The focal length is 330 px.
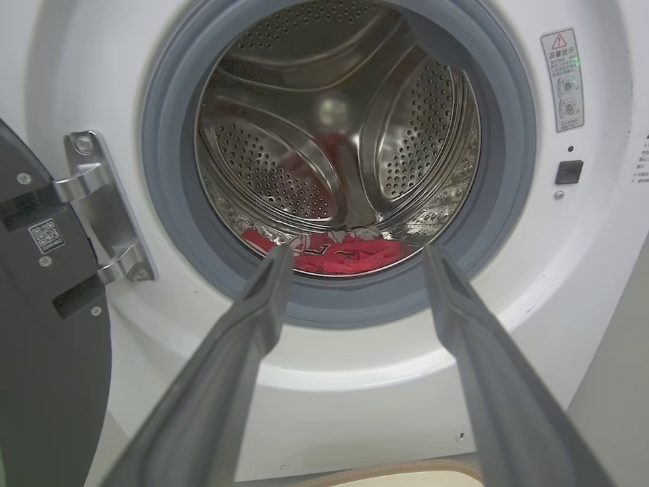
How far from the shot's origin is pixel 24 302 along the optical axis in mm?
243

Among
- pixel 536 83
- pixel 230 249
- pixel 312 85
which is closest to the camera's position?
pixel 536 83

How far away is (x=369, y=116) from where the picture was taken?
636mm

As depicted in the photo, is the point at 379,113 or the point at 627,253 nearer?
the point at 627,253

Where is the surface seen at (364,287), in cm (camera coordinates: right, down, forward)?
(4.9, 5.5, 41.7)

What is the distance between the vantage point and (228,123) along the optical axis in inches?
25.83

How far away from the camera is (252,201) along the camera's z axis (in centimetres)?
72.1

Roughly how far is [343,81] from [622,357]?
2.643 ft

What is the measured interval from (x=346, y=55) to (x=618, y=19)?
435 millimetres

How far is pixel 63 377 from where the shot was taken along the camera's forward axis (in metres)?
0.271

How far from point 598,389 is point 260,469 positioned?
0.627m

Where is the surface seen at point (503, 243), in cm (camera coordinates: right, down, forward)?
(18.7, 0.0, 33.1)

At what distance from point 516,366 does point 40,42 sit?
32.7cm

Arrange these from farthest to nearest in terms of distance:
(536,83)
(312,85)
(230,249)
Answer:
1. (312,85)
2. (230,249)
3. (536,83)

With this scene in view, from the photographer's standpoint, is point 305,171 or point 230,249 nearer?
point 230,249

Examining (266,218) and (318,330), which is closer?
(318,330)

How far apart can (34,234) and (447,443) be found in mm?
550

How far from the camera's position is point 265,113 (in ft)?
2.064

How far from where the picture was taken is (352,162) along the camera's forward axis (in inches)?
26.80

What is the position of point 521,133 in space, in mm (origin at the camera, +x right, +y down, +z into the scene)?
(169, -95, 267)

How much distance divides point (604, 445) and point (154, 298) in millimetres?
711

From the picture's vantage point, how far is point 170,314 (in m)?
0.371

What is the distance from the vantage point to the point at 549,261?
0.334 meters
